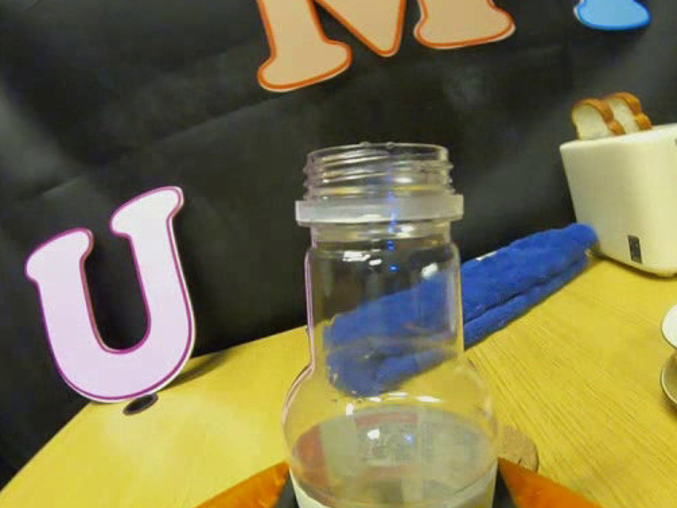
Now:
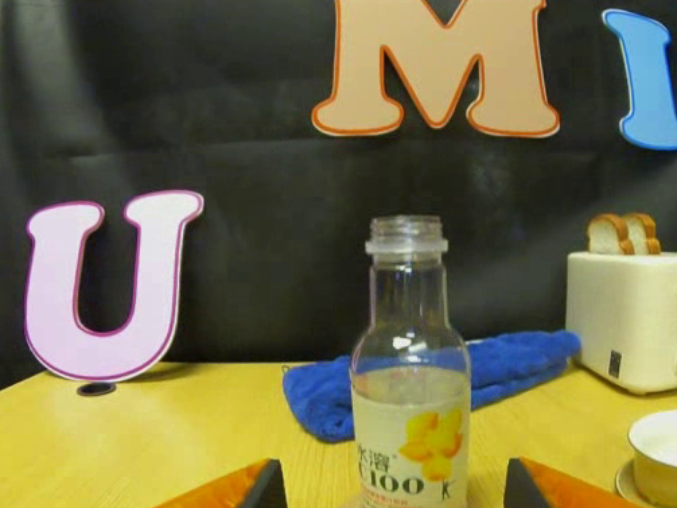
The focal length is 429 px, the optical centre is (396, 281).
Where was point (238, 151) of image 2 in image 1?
[199, 134]
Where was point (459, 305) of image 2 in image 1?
[469, 214]
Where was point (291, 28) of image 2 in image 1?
[208, 4]
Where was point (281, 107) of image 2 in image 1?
[226, 79]
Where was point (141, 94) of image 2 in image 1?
[82, 111]
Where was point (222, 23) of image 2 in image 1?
[135, 16]
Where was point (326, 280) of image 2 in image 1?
hidden
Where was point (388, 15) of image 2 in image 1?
out of view
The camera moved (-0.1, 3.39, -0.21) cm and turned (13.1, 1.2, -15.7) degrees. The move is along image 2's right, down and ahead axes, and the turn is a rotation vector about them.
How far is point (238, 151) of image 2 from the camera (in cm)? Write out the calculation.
Same point in image 1: (199, 134)
Lens distortion: too large to triangulate
Depth ~ 51.3 cm
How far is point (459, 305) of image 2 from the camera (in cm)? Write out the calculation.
Same point in image 1: (469, 214)
Lens distortion: too large to triangulate
Depth ~ 57.5 cm
